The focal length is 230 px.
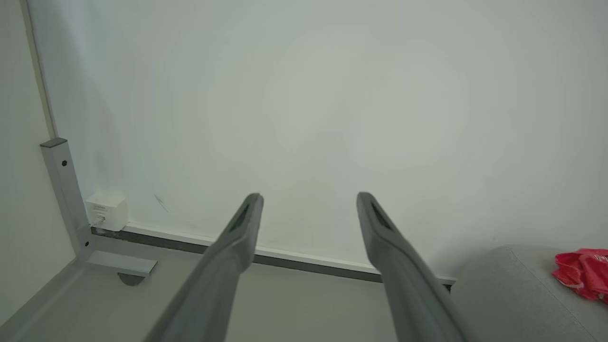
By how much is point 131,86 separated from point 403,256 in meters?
0.667

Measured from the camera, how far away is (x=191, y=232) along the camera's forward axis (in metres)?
0.707

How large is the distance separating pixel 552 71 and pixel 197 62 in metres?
0.798

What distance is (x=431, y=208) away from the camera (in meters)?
0.663

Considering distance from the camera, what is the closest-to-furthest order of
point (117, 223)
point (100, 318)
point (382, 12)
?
point (382, 12)
point (100, 318)
point (117, 223)

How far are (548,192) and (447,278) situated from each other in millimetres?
399

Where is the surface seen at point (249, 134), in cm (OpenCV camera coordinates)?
(-13.4, -11.5, 56.8)

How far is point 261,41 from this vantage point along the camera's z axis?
0.480 m

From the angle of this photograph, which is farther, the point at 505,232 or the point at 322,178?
the point at 505,232

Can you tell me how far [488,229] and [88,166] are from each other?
1.176 metres

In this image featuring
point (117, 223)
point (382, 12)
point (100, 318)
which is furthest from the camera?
point (117, 223)

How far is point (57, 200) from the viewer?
0.470 meters

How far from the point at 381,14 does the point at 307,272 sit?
728 mm

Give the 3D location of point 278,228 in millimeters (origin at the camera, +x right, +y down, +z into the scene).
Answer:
(-78, 144, 700)

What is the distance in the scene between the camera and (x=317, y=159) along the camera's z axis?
0.596 metres

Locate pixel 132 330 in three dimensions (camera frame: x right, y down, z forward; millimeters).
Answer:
(-398, 347, 514)

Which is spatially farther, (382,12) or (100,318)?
(100,318)

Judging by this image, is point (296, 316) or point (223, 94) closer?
point (223, 94)

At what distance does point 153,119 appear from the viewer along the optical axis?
0.553 metres

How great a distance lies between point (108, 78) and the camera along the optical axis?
512 millimetres

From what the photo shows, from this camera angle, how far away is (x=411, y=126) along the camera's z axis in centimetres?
55.6

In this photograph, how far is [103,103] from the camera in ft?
1.761

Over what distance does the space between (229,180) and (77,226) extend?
361mm
